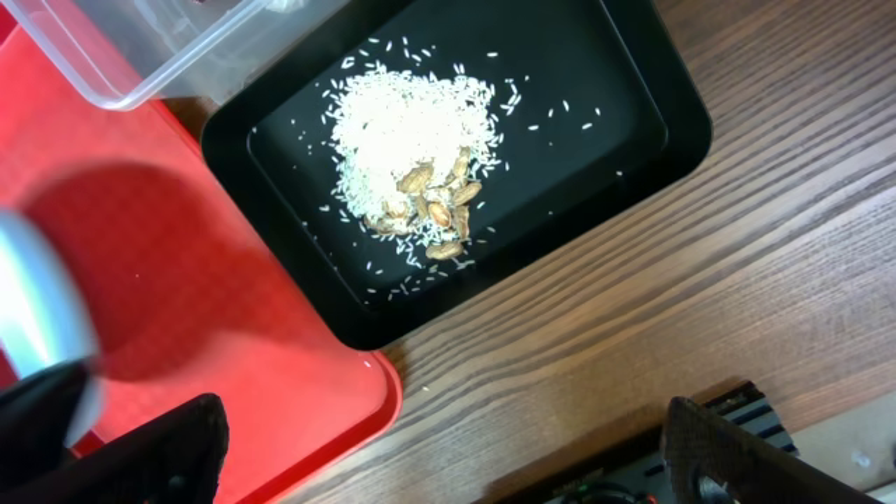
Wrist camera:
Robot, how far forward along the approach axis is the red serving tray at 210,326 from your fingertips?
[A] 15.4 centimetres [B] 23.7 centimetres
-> B
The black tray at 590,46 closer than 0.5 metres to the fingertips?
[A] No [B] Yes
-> B
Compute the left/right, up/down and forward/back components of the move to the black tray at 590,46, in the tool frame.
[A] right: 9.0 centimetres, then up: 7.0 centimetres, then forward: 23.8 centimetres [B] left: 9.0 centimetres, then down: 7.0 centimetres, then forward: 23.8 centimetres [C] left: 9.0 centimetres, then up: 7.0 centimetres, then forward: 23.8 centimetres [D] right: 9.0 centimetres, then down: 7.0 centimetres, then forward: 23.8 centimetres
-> A
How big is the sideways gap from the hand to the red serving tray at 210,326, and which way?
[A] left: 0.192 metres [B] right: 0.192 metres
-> A
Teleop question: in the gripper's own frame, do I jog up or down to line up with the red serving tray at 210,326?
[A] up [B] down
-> B
